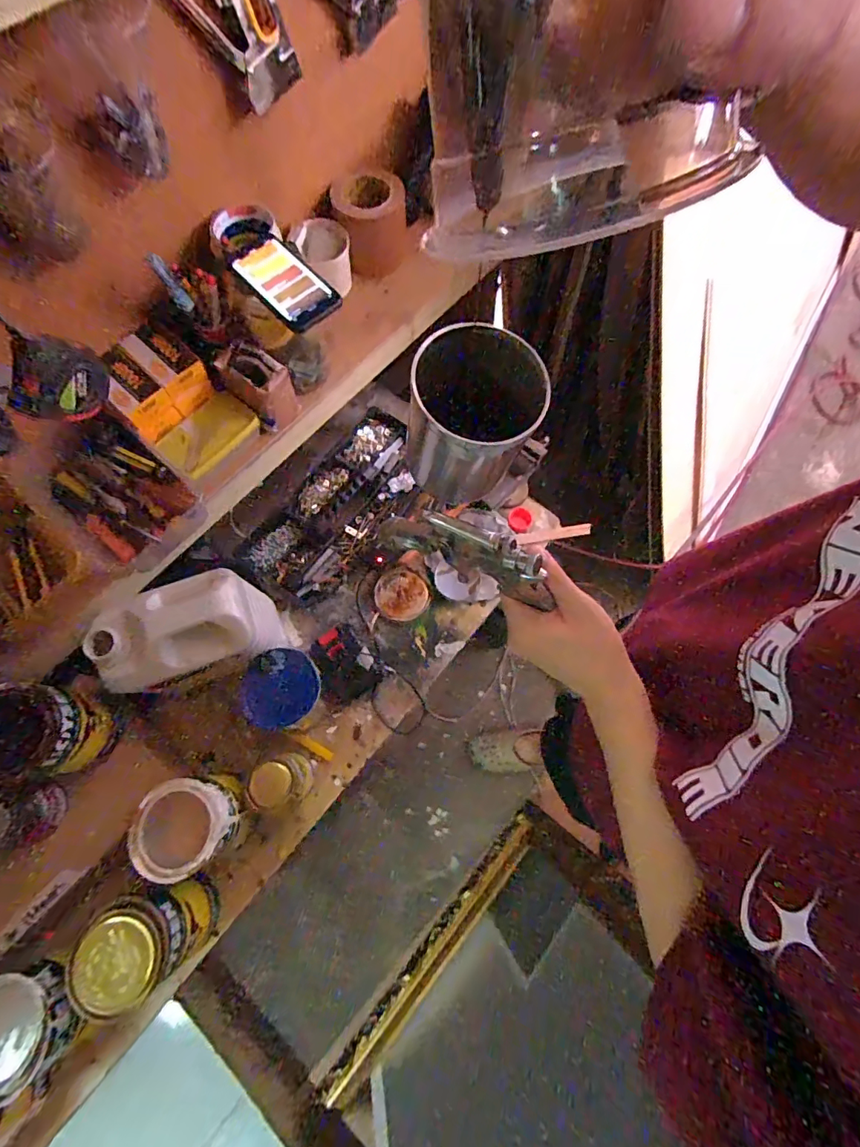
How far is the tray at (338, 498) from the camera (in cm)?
77.2
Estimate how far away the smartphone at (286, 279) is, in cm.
56.7
